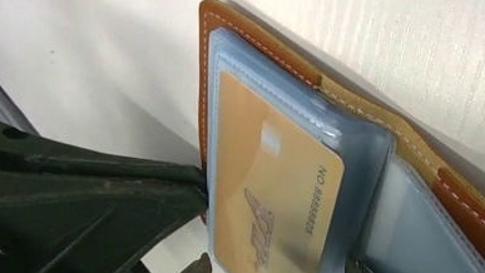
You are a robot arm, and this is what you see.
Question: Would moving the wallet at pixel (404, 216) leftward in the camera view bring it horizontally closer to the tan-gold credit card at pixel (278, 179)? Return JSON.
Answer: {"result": "yes"}

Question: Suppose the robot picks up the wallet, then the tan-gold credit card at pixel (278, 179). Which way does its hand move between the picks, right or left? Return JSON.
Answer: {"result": "left"}

